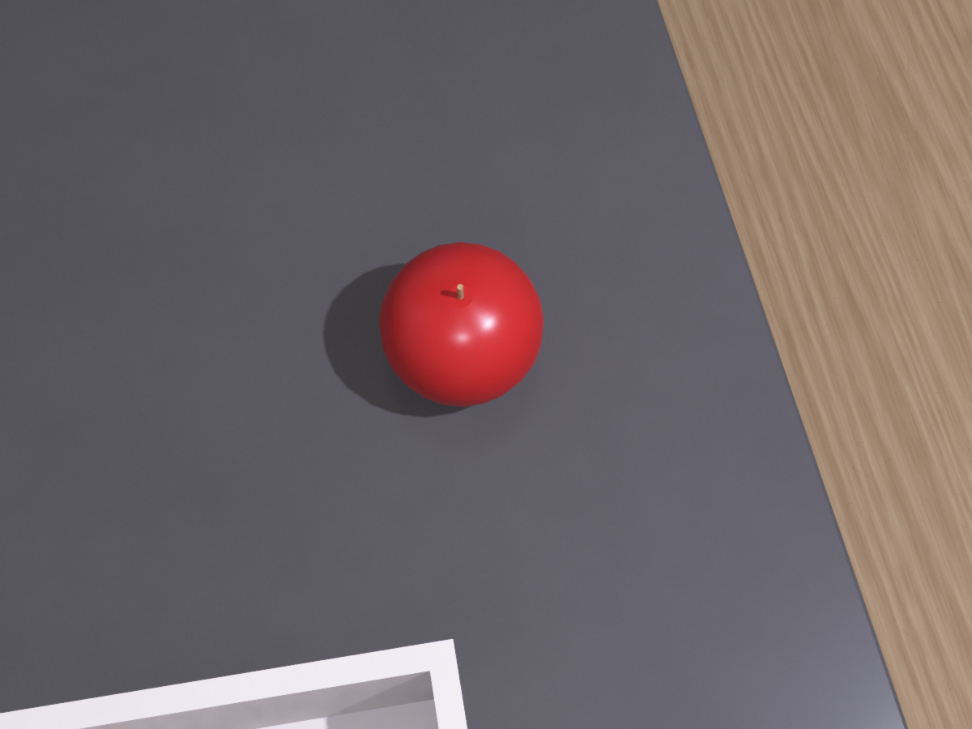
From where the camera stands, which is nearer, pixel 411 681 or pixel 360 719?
pixel 411 681

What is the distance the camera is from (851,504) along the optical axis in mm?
1433

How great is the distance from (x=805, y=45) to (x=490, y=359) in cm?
100.3

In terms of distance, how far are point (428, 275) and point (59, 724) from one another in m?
0.23

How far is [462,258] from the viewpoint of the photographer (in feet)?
2.24

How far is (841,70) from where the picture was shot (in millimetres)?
1574

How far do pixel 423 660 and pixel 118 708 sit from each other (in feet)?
0.37

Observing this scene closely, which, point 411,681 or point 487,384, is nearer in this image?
point 411,681

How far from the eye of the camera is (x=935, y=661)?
1.39 meters

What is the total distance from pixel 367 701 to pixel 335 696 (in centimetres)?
2.7

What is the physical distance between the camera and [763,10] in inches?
62.81

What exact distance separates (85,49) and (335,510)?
255mm

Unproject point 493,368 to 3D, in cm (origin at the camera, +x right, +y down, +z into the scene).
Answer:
(0.3, 0.2, 67.7)

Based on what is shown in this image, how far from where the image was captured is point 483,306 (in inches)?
26.48

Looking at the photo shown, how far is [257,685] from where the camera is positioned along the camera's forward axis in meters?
0.61

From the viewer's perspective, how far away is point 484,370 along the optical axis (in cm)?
67.6

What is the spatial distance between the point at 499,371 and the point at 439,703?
14.2cm

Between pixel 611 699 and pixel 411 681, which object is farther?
pixel 611 699

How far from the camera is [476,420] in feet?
2.37

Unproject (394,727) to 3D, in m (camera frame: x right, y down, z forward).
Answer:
(-0.037, 0.147, 0.676)

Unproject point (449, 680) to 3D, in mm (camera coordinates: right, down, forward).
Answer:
(-14, 116, 610)
